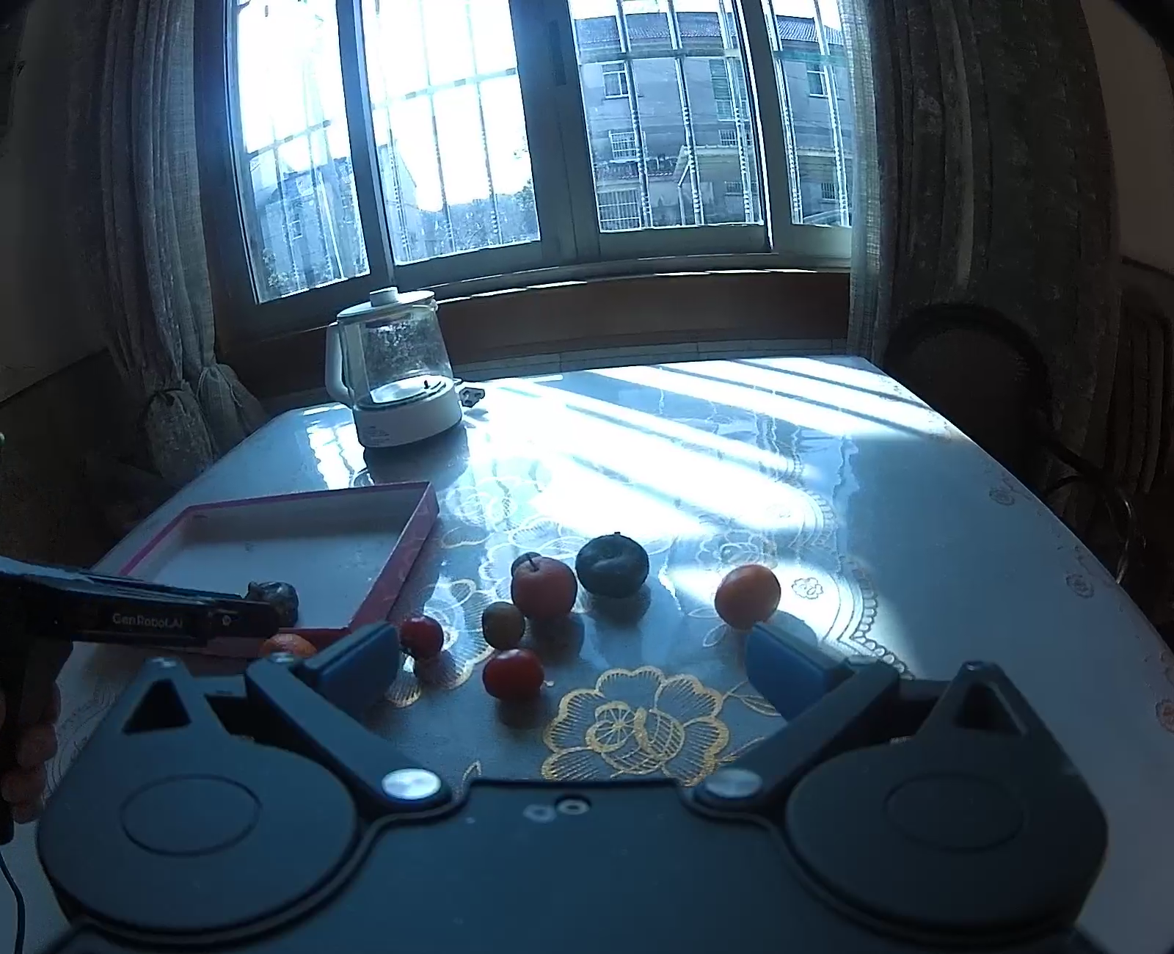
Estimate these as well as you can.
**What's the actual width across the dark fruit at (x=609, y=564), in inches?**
roughly 1.8 inches

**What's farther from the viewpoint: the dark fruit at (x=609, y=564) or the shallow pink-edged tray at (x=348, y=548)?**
Probably the shallow pink-edged tray.

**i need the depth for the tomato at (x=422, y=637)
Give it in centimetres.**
Roughly 29.5 centimetres.

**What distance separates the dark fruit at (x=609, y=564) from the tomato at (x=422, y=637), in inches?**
About 4.7 inches, straight-line.

